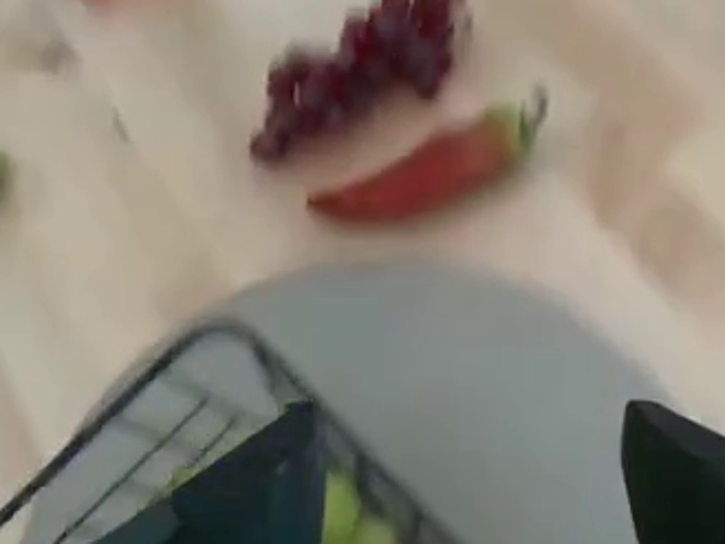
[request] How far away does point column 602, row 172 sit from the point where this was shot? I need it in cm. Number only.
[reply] 38.6
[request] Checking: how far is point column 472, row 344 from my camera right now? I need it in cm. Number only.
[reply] 36.5
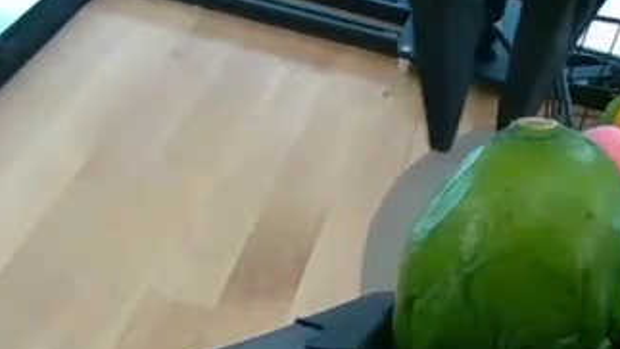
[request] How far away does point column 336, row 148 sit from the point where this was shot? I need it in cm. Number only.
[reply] 54.6
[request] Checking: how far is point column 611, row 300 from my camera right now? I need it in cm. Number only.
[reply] 8.0
